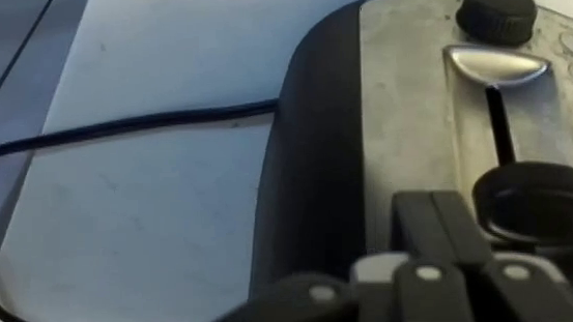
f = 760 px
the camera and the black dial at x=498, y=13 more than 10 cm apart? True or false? true
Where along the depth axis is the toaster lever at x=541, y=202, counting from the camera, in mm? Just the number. 220
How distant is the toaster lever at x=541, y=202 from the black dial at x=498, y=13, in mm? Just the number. 89
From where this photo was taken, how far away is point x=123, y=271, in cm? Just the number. 48
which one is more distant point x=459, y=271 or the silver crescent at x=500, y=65 silver crescent at x=500, y=65
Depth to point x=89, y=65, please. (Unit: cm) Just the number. 37
